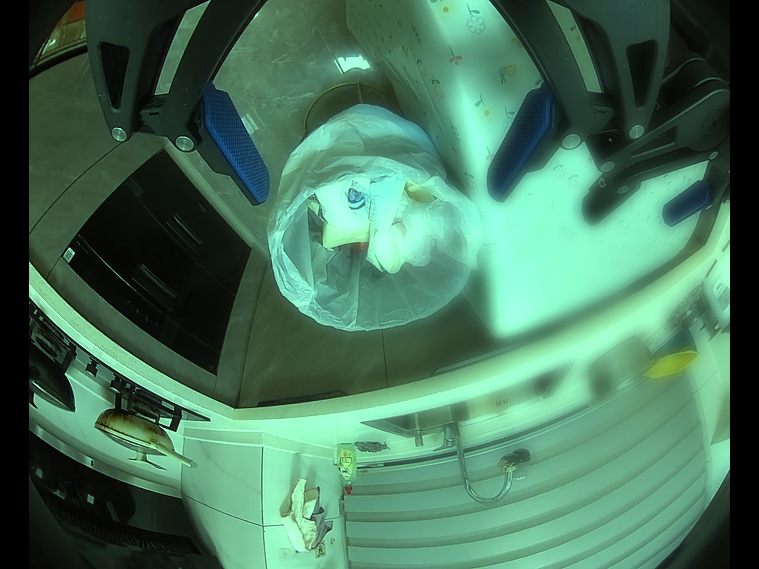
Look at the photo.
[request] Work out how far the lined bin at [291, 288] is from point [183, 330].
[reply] 22.5 in
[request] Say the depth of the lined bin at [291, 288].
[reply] 13.1 in
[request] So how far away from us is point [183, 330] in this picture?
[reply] 25.0 in
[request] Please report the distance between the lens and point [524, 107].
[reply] 2.5 in
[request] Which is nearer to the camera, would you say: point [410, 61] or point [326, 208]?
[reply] Point [410, 61]
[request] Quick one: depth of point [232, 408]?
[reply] 26.4 in
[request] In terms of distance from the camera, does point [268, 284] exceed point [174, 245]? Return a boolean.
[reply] True
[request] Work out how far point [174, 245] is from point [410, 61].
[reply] 33.5 in
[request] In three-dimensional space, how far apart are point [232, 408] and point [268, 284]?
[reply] 20.5 in
